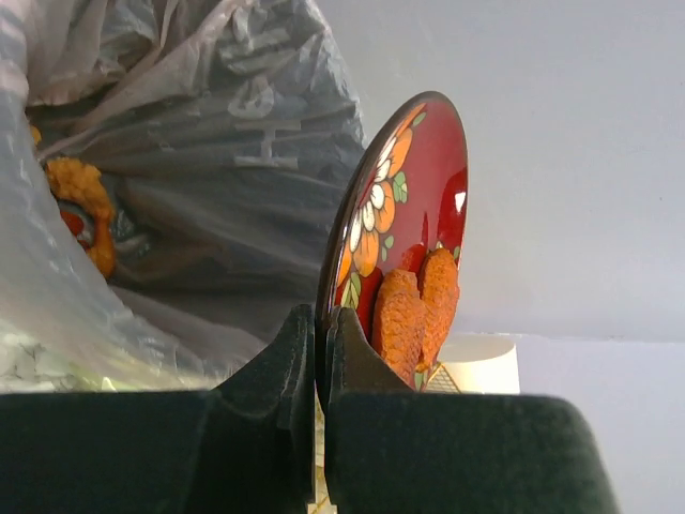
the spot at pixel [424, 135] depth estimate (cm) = 18
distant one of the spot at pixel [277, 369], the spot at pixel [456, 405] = spot at pixel [277, 369]
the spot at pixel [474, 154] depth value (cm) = 45
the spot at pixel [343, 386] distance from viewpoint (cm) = 8
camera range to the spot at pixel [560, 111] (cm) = 37
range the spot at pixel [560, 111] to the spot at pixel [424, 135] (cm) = 27
